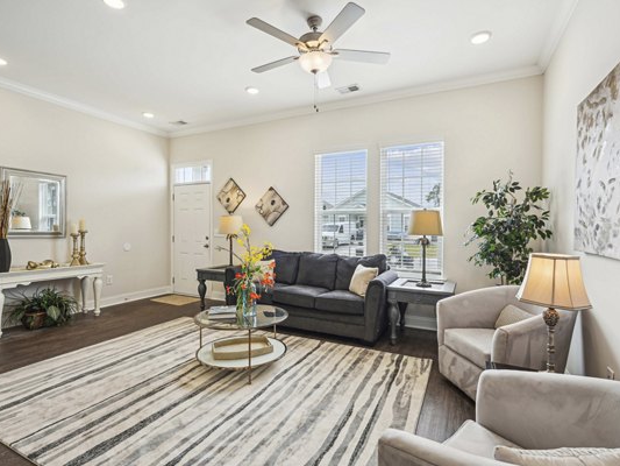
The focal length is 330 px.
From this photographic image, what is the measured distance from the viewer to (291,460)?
1768mm

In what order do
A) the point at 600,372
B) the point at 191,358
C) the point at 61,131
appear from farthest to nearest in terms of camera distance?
the point at 61,131, the point at 191,358, the point at 600,372

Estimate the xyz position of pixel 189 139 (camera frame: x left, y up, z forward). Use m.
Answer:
(2.21, 1.71, 5.92)

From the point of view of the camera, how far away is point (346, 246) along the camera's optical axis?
4.63m

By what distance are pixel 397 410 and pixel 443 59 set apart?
3310 mm

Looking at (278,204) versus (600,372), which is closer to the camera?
(600,372)

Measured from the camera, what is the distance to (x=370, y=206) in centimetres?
440

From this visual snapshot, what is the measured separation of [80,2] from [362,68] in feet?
8.45

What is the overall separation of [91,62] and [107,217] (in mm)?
2467

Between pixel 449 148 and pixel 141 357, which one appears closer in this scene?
pixel 141 357

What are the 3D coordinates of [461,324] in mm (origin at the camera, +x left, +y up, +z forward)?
(-1243, -752, 2723)

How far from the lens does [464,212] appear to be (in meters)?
3.90

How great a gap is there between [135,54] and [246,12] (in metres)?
1.39

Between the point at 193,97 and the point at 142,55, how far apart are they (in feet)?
3.66

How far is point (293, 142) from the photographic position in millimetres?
4937

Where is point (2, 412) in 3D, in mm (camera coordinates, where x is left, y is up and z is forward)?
(2065, -1207, 2157)

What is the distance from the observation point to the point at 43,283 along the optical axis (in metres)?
4.33

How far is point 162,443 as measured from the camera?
1.89 metres

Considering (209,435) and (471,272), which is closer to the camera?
(209,435)

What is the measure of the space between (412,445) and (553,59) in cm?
375

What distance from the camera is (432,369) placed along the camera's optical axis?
291cm

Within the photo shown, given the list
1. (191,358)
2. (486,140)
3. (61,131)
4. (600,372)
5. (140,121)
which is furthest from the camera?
(140,121)

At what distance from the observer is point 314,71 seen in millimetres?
2829
